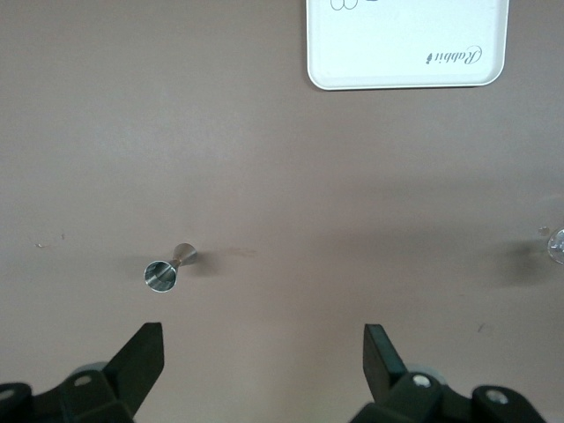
left/right distance from the fingertips to the polished metal jigger
(in inches) 7.0 inches to the left
Quick check: fingertips to the polished metal jigger, along the approach axis, how far? (in inches) 13.6 inches
